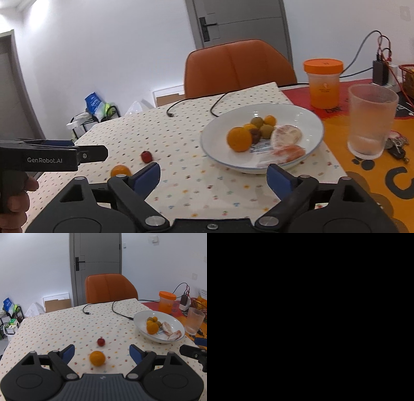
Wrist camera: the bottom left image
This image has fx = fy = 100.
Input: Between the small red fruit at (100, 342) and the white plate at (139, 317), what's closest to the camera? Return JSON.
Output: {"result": "small red fruit"}
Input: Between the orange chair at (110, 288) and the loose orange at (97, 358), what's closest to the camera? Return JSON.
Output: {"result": "loose orange"}
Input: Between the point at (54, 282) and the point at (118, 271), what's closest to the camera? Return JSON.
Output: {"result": "point at (54, 282)"}
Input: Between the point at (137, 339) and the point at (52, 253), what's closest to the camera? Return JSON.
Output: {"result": "point at (137, 339)"}
